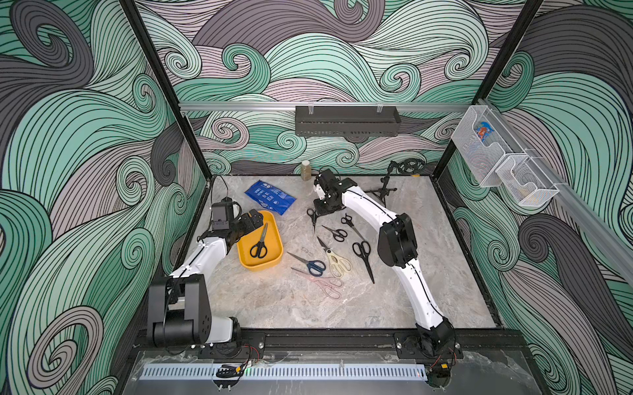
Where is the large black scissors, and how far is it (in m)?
(362, 250), 0.968 m
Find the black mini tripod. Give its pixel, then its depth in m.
(410, 167), 0.932 m
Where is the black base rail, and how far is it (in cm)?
(482, 344), 75.9 cm
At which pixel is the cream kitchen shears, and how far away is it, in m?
(338, 264), 0.920 m
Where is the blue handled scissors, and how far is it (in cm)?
(316, 267), 91.1 cm
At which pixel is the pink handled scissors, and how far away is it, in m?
(330, 285), 0.871 m
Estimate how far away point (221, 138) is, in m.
1.110
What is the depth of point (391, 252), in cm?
61.8
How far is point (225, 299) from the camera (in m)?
0.843
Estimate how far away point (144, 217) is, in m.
0.806
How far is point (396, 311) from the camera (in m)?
0.819
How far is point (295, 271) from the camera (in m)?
0.907
